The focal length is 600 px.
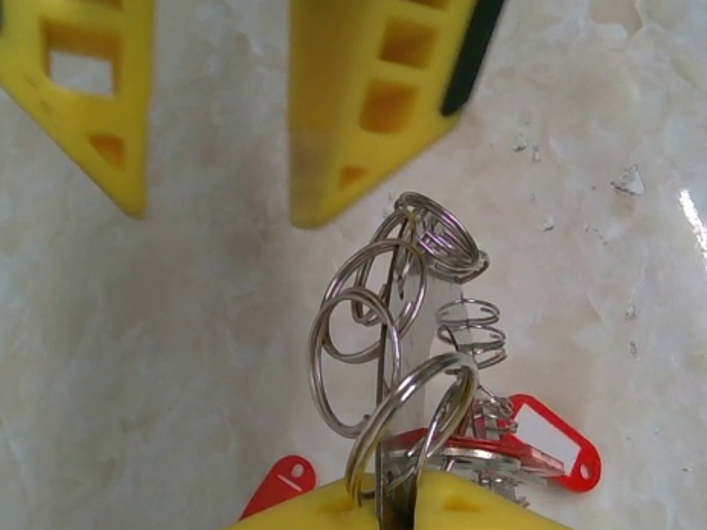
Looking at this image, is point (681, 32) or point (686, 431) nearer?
point (686, 431)

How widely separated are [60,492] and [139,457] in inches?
1.74

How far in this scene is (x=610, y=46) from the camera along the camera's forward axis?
11.99 inches

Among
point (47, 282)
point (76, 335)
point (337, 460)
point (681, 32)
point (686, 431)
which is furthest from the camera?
point (47, 282)

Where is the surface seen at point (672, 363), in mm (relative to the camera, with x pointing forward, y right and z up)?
(235, 131, -40)

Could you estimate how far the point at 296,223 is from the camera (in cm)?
12.9

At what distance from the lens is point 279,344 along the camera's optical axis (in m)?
0.292

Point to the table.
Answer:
[101,373]

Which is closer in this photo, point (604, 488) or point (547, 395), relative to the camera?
point (604, 488)

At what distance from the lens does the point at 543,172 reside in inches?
11.30

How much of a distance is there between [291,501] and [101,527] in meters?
0.246

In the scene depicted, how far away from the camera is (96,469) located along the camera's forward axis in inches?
11.58

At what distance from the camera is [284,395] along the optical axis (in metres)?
0.280

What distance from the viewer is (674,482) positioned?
217 millimetres

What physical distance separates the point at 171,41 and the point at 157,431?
10.03 inches

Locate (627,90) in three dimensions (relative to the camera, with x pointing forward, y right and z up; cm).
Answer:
(29.1, 13.6, 8.7)

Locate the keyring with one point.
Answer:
(375, 316)

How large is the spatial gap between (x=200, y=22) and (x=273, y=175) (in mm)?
143

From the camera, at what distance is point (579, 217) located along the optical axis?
0.893 feet
